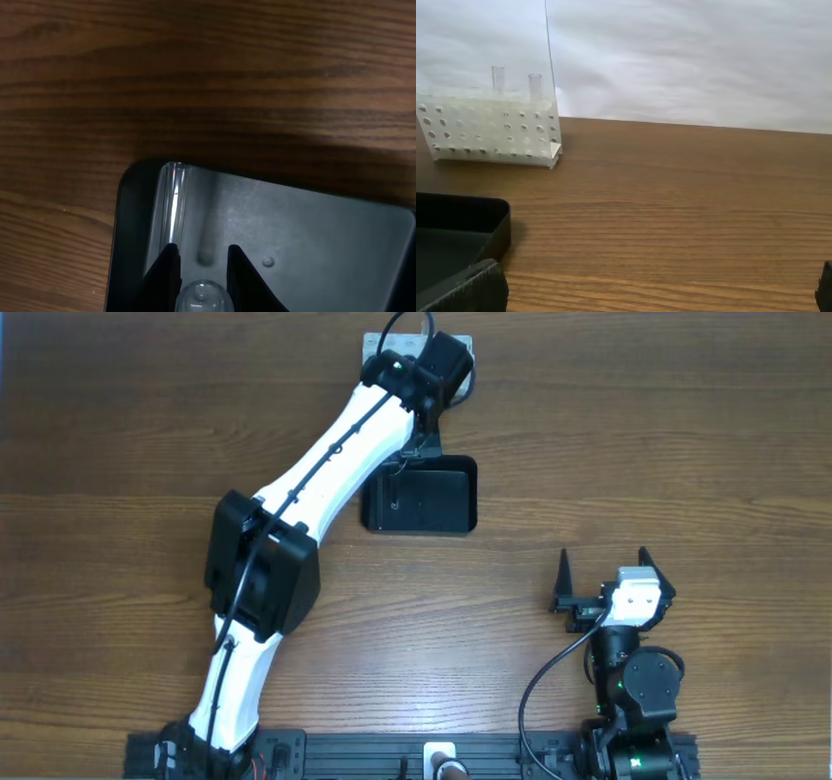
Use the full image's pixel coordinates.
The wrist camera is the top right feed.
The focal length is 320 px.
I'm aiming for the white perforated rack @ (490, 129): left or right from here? left
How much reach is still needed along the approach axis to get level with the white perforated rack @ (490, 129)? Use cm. 32.1 cm
